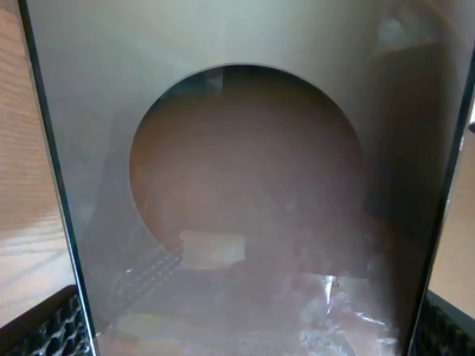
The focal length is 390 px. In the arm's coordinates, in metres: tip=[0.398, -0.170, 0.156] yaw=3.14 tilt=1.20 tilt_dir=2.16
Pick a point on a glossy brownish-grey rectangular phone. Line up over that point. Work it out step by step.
Glossy brownish-grey rectangular phone: pixel (256, 82)
Where the gripper would land: (247, 308)
Gap right in the picture ≈ 0.035 m
Gap up in the picture ≈ 0.037 m
Picture right, in the arm's axes = (cos(yaw), sin(yaw)) = (cos(3.14), sin(3.14)) = (-1.000, 0.002)
Picture up, in the arm's axes = (-sin(yaw), cos(yaw)) = (-0.002, -1.000)
Move = gap right * picture right + gap up * picture up = 0.035 * (-1.000, 0.002) + 0.037 * (-0.002, -1.000) = (-0.035, -0.037) m
Target = tip + move = (0.398, -0.170) + (-0.035, -0.037) = (0.363, -0.207) m
Distance to move = sqrt((-0.035)^2 + (-0.037)^2) = 0.051 m
Lined up before the move (within 0.02 m)? 0.051 >= 0.02, so no
